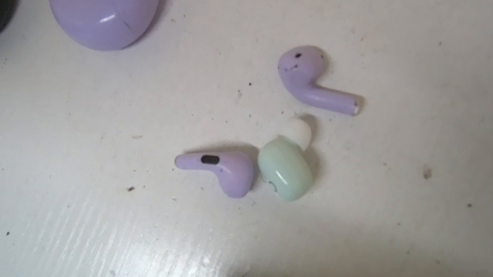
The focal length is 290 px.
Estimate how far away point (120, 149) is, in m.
0.128
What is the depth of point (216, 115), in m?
0.119
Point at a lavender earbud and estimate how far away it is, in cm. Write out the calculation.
Position in the image: (302, 65)
Opposite edges: (288, 50), (336, 111)
Size in pixels = √((336 − 288)² + (111 − 50)²) = 78 px
Actual size ≈ 2.6 cm
Distance = focal length × actual size / size in pixels = 290 × 2.6 / 78 = 9.7 cm
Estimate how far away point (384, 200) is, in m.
0.103
